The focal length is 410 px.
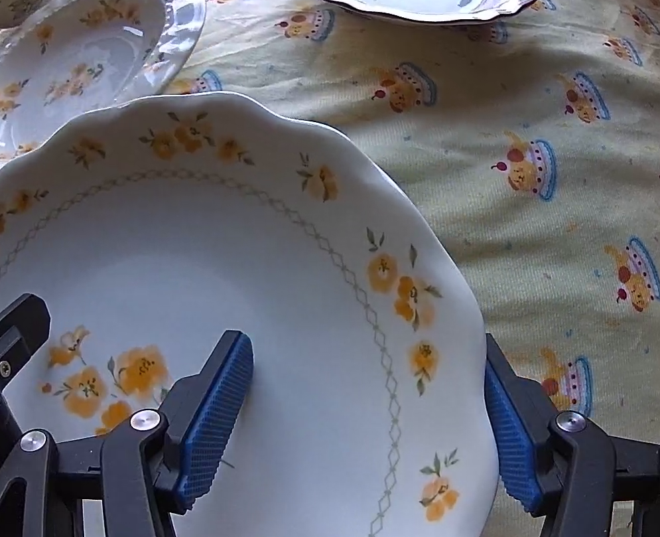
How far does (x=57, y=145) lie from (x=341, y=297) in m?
0.126

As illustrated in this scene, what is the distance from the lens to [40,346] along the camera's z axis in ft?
0.404

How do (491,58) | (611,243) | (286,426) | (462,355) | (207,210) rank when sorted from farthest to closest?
(491,58), (611,243), (207,210), (286,426), (462,355)

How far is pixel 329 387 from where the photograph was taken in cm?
12.0

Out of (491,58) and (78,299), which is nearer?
(78,299)

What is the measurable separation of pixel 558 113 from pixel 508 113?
3.5 cm

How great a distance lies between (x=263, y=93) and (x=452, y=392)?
0.182m

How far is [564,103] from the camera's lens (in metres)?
0.201

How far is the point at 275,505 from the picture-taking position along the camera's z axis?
4.42 inches

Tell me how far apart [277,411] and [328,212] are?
65mm

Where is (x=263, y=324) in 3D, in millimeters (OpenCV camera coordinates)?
(-22, 18, 132)

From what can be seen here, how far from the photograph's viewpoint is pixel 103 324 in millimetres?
135

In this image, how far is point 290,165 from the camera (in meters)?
0.129

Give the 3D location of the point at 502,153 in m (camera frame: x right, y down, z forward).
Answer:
(0.088, -0.058, 0.190)

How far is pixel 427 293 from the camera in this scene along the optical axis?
10.6cm

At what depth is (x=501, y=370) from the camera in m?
0.094

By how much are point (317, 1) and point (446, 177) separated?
161mm

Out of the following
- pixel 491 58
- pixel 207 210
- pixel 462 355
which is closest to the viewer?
pixel 462 355

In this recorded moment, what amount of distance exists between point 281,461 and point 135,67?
23.1 cm

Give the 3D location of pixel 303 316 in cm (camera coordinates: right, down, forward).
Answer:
(-0.8, 1.5, 12.8)

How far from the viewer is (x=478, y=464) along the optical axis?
8.5 cm

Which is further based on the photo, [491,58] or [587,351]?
[491,58]

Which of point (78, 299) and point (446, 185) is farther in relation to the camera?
point (446, 185)
